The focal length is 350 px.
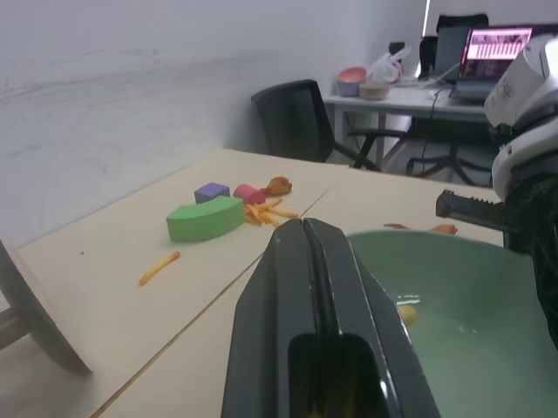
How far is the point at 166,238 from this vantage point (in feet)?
1.792

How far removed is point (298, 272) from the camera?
6.7 cm

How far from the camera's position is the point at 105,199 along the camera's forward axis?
2.232ft

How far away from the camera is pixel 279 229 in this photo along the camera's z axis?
0.273 feet

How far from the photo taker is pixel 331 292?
0.063 metres

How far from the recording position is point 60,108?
58.5cm

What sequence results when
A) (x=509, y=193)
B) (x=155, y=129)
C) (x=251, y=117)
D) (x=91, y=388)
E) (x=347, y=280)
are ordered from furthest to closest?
(x=251, y=117) → (x=155, y=129) → (x=91, y=388) → (x=509, y=193) → (x=347, y=280)

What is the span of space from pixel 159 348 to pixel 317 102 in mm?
996

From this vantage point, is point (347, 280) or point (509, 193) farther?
point (509, 193)

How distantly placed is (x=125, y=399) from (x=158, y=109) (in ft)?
1.980

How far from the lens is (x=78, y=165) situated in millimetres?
625

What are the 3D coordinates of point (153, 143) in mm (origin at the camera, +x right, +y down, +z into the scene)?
(-271, -146, 747)

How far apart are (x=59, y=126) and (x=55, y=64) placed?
0.334 feet

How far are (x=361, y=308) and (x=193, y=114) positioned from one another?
2.702 ft

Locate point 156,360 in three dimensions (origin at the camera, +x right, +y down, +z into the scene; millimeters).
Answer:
(-115, 142, 321)

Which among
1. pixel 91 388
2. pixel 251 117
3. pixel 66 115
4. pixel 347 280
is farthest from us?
pixel 251 117

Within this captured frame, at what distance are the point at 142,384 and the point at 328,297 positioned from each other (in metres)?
0.302

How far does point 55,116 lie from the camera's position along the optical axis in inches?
22.87

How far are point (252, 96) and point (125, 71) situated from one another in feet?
1.219

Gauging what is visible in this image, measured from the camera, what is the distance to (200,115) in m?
0.832

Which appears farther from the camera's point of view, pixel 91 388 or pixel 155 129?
pixel 155 129

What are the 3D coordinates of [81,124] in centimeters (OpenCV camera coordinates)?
(-35.7, -15.5, 61.8)

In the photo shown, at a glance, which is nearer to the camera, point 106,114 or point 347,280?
point 347,280
